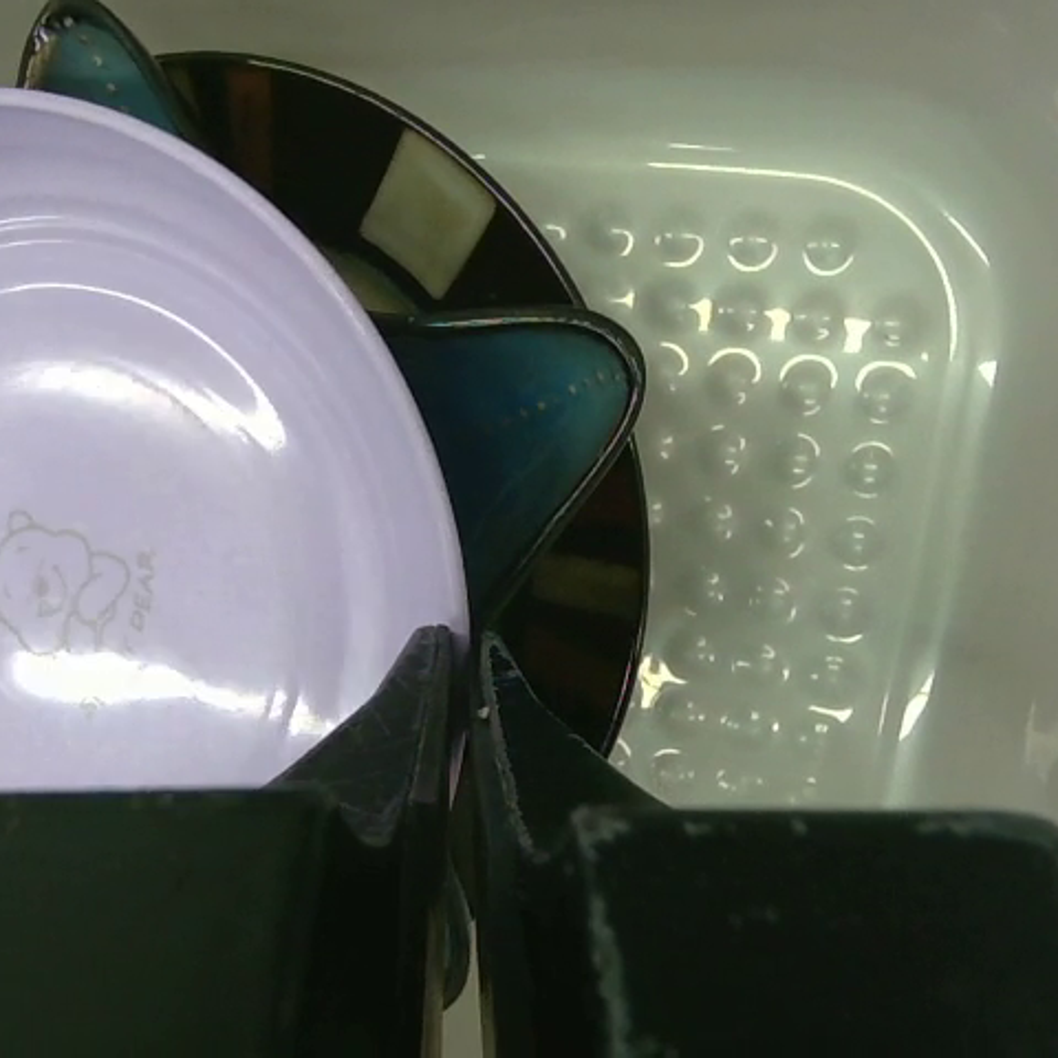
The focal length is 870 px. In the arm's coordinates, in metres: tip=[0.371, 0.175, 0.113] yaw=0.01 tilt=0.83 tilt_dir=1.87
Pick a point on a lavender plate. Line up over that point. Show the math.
Lavender plate: pixel (89, 527)
Going straight down, the gripper lands at: (521, 605)
Error right in the picture ≈ -0.089 m
Error up in the picture ≈ 0.018 m
Picture right, in the arm's axes = (cos(yaw), sin(yaw)) = (cos(0.01), sin(0.01)) = (1.000, 0.010)
Picture up, in the arm's axes = (-sin(yaw), cos(yaw)) = (-0.010, 1.000)
Move = error right × picture right + error up × picture up = -0.089 × (1.000, 0.010) + 0.018 × (-0.010, 1.000) = (-0.089, 0.017) m
Target = tip + move = (0.371, 0.175) + (-0.089, 0.017) = (0.282, 0.192) m
Length of the move = √((-0.089)² + 0.017²) = 0.091 m
Lined up to begin with (within 0.02 m)? 0.091 ≥ 0.02, so no
